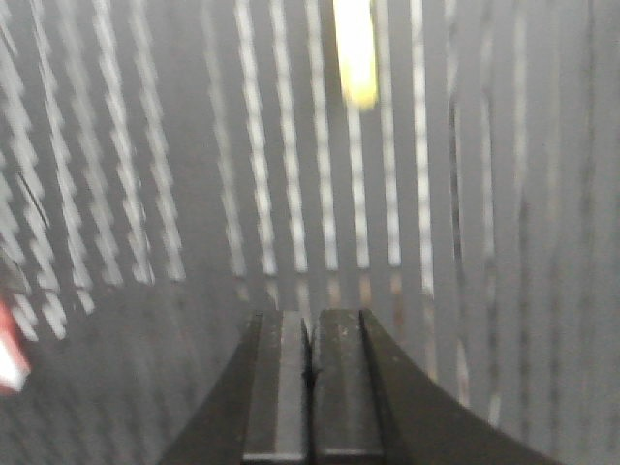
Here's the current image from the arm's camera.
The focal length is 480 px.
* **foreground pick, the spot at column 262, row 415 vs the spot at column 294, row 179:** the spot at column 262, row 415
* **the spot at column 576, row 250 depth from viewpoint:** 9.7 inches
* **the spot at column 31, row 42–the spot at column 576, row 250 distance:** 11.2 inches
